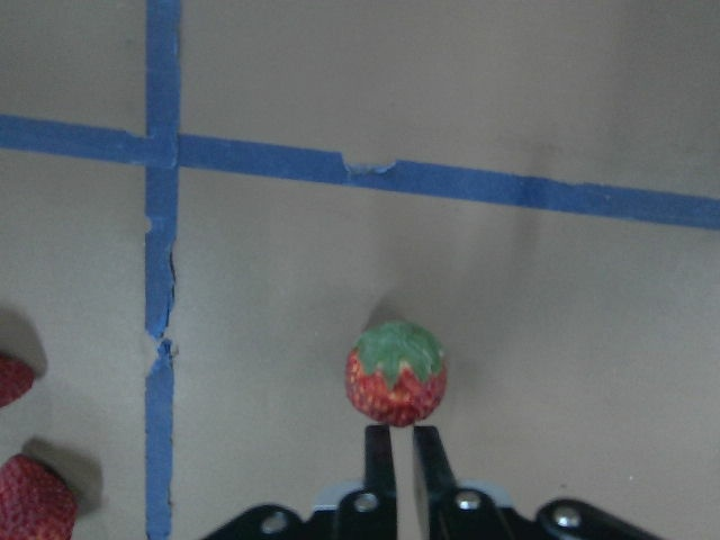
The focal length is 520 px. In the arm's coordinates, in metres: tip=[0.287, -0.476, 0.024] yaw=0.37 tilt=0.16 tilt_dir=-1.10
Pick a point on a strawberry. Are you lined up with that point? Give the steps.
Strawberry: at (396, 371)
Where the gripper would land: (395, 413)
Offset right in the image ≈ -0.001 m
Offset up in the image ≈ 0.030 m
Image right, in the arm's axes = (cos(yaw), sin(yaw)) = (cos(0.37), sin(0.37)) = (0.932, 0.362)
Image up, in the arm's axes = (-sin(yaw), cos(yaw)) = (-0.362, 0.932)
Move = offset right × image right + offset up × image up = -0.001 × (0.932, 0.362) + 0.030 × (-0.362, 0.932) = (-0.012, 0.028) m
New position = tip + move = (0.287, -0.476) + (-0.012, 0.028) = (0.275, -0.448) m
Distance to move = √((-0.012)² + 0.028²) = 0.030 m
Lined up (within 0.02 m)? 0.030 ≥ 0.02, so no
